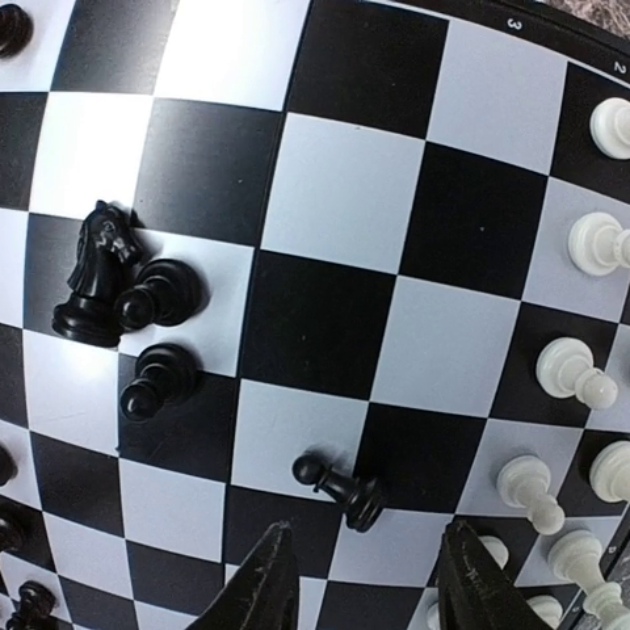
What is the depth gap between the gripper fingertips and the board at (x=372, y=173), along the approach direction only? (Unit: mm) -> about 39 mm
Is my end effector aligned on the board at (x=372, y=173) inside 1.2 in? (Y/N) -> N
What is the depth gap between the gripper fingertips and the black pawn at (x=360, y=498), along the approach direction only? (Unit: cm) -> about 1.4 cm
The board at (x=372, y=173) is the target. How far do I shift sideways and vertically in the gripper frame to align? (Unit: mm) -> 1 mm to the right / 74 mm up
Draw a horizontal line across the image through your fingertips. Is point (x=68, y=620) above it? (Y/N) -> N
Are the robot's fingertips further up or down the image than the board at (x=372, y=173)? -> down
